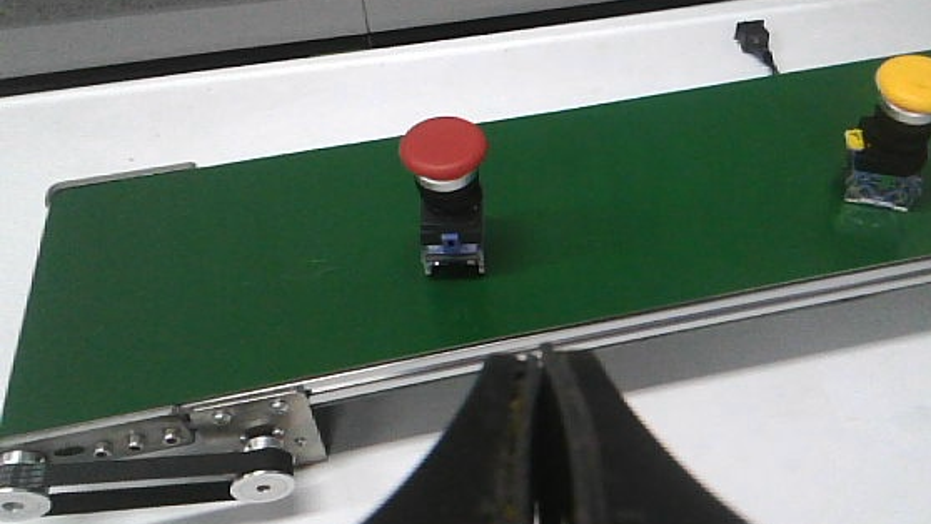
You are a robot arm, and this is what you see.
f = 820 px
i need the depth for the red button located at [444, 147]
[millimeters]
341 mm.
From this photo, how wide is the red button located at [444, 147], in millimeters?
36 mm.
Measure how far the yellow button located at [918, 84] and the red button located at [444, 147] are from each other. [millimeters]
219 mm.
